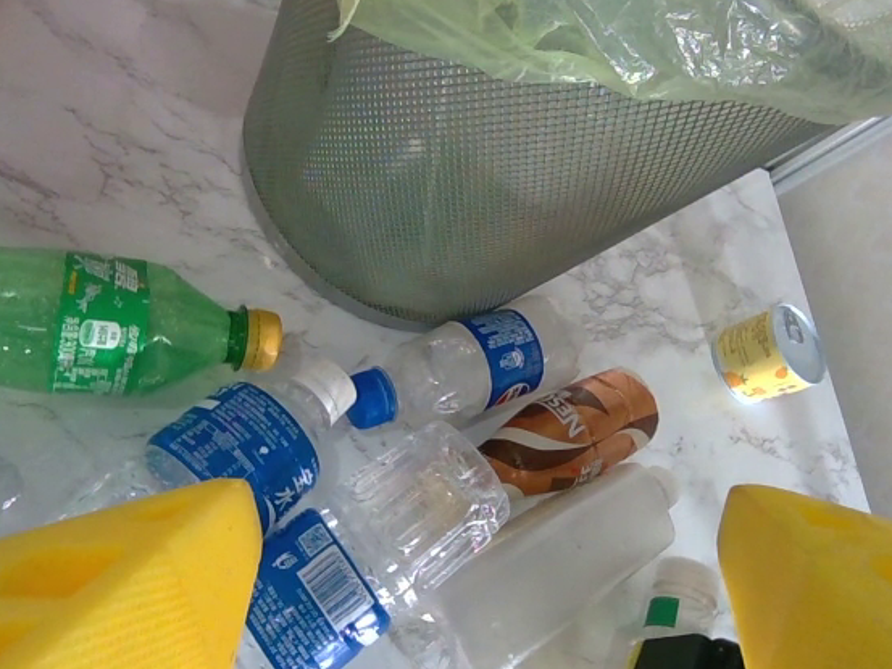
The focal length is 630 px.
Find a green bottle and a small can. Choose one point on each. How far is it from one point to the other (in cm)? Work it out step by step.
Green bottle: pixel (63, 321), depth ≈ 24.3 cm
Small can: pixel (766, 357), depth ≈ 53.1 cm
Gap in the image plane ≈ 40.4 cm
Depth gap = 53.1 - 24.3 = 28.8 cm
Distance = sqrt(gap in the image plane^2 + depth gap^2) = sqrt(40.4^2 + 28.8^2) = 49.6 cm
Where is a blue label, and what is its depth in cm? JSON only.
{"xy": [315, 611], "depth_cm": 25.0}
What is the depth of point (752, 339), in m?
0.545
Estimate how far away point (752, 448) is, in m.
0.555
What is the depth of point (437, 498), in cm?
28.8
